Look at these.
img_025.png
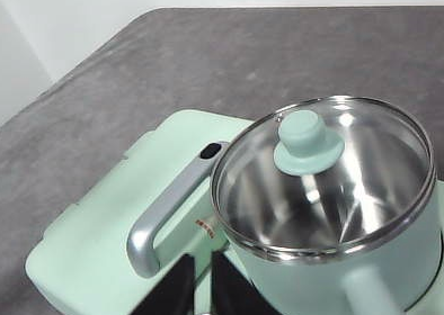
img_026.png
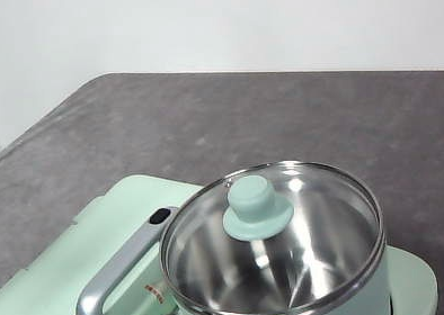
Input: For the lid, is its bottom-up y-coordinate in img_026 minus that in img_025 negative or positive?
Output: negative
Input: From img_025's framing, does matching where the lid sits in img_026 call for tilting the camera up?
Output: yes
